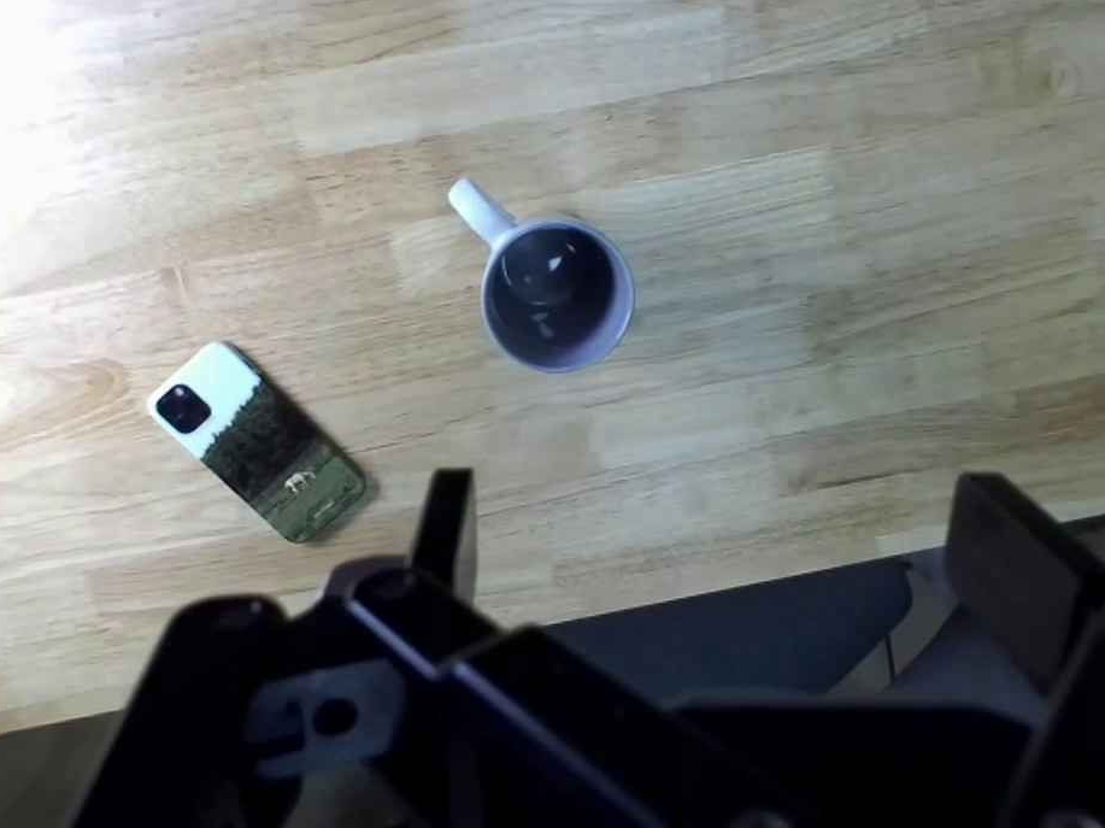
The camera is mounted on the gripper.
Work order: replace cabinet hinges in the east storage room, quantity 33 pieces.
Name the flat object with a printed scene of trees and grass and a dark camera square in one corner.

A phone in a case

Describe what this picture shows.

A robot gripper is over the edge of a light wooden table with a white mug and a phone in a picture-printed case on it.

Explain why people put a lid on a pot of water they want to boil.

A lid traps heat and steam, so the water boils faster.

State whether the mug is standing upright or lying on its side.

The mug is standing upright.

Report the longest visible dimension of the phone located at (257,441). Answer in inches. Answer in JSON.

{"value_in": 6.1}

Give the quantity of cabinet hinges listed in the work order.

The work order lists 33 pieces.

